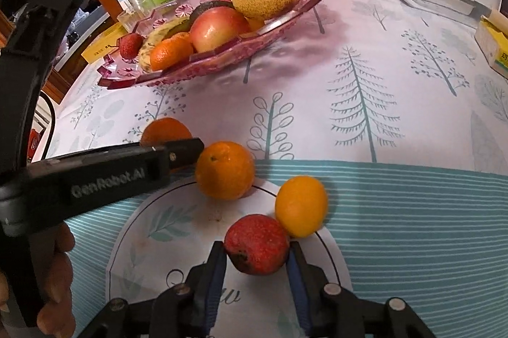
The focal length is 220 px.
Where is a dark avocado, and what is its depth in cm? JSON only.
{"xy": [211, 3], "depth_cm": 20.5}
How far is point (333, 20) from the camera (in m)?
0.219
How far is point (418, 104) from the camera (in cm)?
14.8
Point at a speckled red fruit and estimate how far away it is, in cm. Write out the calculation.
Position in the image: (255, 241)
Edges: (241, 217), (273, 272)
Apparent span = sqrt((273 - 241)^2 + (272 - 217)^2) = 64 px
Actual span ≈ 3.4 cm
Distance from the camera = focal length * actual span / apparent span = 220 * 3.4 / 64 = 11.7 cm
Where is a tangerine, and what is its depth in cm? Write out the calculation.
Position in the image: (225, 167)
Edges: (196, 165), (254, 175)
Apparent span = sqrt((254 - 196)^2 + (175 - 165)^2) = 59 px
Actual span ≈ 3.8 cm
Distance from the camera = focal length * actual span / apparent span = 220 * 3.8 / 59 = 14.2 cm
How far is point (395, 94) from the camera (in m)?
0.157
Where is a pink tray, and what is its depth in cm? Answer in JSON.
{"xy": [119, 72], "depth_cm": 19.6}
